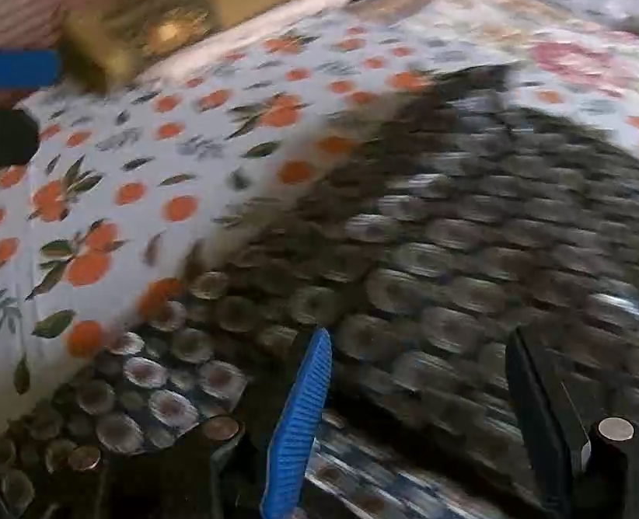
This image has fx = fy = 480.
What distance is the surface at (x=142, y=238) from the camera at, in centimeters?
31.0
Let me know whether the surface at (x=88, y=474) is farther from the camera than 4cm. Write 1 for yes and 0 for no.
1
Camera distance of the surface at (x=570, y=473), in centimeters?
6.7
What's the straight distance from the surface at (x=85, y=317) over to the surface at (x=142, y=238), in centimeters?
6.9
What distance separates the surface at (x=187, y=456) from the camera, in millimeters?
77
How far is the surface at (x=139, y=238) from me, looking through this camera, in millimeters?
310
